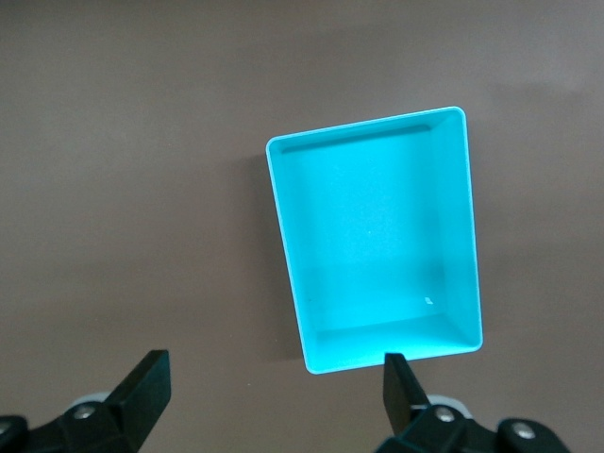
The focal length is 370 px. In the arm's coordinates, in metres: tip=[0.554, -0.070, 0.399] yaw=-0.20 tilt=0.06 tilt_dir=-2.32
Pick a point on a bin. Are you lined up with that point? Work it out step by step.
Bin: at (364, 125)
Going straight down, the gripper lands at: (303, 223)
Gap right in the picture ≈ 0.079 m
Gap up in the picture ≈ 0.133 m
Picture right, in the arm's axes = (cos(yaw), sin(yaw)) = (cos(-0.20), sin(-0.20)) = (0.980, -0.199)
Picture up, in the arm's axes = (-sin(yaw), cos(yaw)) = (0.199, 0.980)
Move = gap right × picture right + gap up × picture up = 0.079 × (0.980, -0.199) + 0.133 × (0.199, 0.980) = (0.104, 0.115) m
New position = tip + move = (0.554, -0.070) + (0.104, 0.115) = (0.658, 0.045) m
Distance to move = √(0.104² + 0.115²) = 0.155 m
Lined up (within 0.02 m)? 0.155 ≥ 0.02, so no
